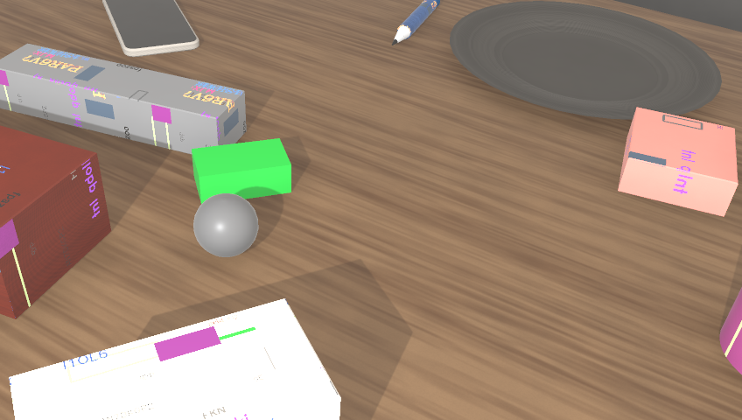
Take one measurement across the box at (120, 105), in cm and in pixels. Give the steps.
Real size ≈ 5.6 cm
Endpoints: (114, 134), (129, 66)
Apparent size = √((129 − 114)² + (134 − 66)²) = 70 px
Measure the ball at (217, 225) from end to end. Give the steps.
Real size ≈ 3.8 cm
Endpoints: (193, 225), (257, 225)
Apparent size = 257 − 193 = 64 px
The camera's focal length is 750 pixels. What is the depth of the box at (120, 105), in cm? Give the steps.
Distance from the camera = focal length × real size ÷ apparent size = 750 × 5.6 ÷ 70 = 60.0 cm
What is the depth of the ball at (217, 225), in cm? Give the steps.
Distance from the camera = focal length × real size ÷ apparent size = 750 × 3.8 ÷ 64 = 44.5 cm
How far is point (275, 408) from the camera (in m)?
0.297
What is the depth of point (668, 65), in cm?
72.5
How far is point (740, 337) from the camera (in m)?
0.410
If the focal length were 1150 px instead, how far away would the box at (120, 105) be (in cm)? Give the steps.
Distance from the camera = focal length × real size ÷ apparent size = 1150 × 5.6 ÷ 70 = 92.0 cm
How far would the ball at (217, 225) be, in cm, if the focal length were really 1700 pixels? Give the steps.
Distance from the camera = focal length × real size ÷ apparent size = 1700 × 3.8 ÷ 64 = 100.9 cm
